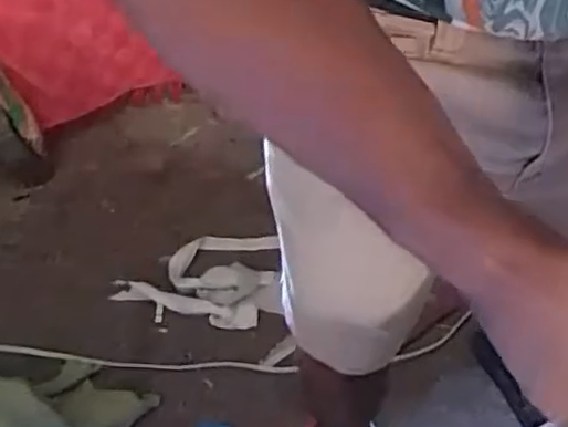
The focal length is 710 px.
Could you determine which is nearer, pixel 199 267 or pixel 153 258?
pixel 199 267

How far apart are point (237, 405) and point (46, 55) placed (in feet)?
2.407

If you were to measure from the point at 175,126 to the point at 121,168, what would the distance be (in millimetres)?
152

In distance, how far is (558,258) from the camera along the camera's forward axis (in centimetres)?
28.9

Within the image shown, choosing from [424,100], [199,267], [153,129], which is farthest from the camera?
[153,129]

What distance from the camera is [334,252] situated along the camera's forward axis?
1.746 ft

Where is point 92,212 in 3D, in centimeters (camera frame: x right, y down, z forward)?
(-38.4, 0.0, 145.3)

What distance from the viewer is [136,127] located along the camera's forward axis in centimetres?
152.9

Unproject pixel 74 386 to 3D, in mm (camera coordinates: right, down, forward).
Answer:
(-318, 264, 1092)

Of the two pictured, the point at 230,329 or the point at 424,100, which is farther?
the point at 230,329

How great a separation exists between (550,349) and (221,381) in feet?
2.889

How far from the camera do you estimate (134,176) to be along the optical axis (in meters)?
1.503

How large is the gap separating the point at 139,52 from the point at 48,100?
265 mm

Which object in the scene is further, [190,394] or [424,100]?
[190,394]

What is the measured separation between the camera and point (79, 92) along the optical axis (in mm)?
1444

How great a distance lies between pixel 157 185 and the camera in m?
1.521

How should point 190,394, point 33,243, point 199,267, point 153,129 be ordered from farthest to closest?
point 153,129, point 33,243, point 199,267, point 190,394

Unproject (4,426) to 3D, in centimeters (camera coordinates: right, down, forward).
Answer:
(-37.6, 28.7, 97.1)

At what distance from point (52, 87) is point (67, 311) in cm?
42.1

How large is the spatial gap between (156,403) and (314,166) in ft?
2.777

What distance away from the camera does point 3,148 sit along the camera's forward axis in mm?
1362

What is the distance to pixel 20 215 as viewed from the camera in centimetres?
137.7

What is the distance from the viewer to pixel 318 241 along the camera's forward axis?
1.733 feet
